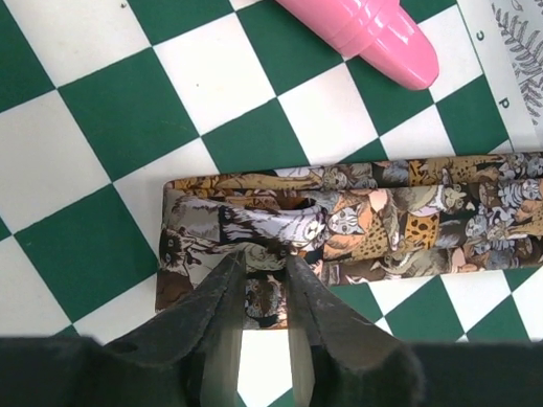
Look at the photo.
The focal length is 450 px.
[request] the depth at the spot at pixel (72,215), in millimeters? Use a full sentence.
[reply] In camera coordinates, the spot at pixel (72,215) has a depth of 157 millimeters.
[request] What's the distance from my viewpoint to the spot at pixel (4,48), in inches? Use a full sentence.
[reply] In camera coordinates, the spot at pixel (4,48) has a depth of 5.8 inches.
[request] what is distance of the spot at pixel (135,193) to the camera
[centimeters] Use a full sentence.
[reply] Seen from the camera, the spot at pixel (135,193) lies at a depth of 16.5 centimeters.
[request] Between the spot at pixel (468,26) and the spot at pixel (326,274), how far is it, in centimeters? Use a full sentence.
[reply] The vector from the spot at pixel (326,274) to the spot at pixel (468,26) has a length of 14.5 centimeters.
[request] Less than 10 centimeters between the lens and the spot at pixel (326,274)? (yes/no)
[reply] No
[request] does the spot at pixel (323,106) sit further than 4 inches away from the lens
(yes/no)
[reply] Yes
